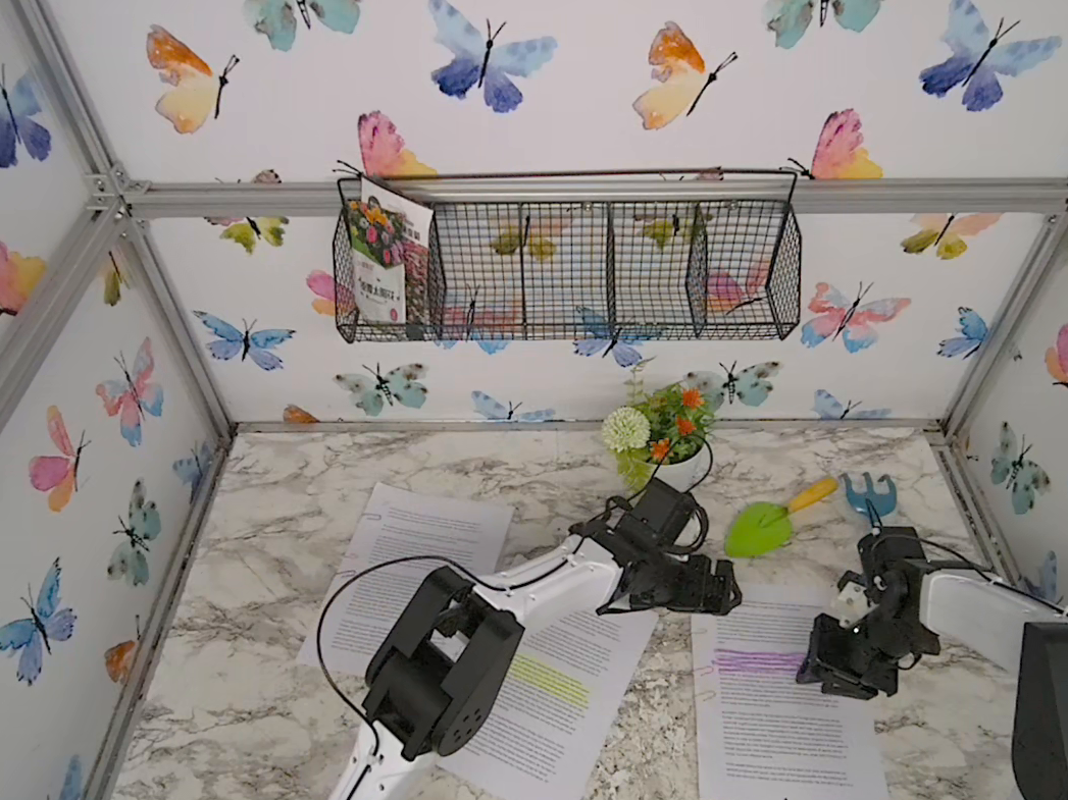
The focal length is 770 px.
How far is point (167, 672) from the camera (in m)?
0.977
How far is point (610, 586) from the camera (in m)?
0.748
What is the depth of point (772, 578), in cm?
105.4
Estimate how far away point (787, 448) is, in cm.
120.8
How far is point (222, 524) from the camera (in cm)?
111.2
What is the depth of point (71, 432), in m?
0.918
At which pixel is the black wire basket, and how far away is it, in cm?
(658, 253), 100.8 cm
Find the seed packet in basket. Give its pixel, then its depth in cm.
(385, 230), 89.6 cm
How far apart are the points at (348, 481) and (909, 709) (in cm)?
82.6
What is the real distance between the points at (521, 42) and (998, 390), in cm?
85.4
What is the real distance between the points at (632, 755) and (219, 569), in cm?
61.7
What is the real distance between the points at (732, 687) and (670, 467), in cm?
29.6
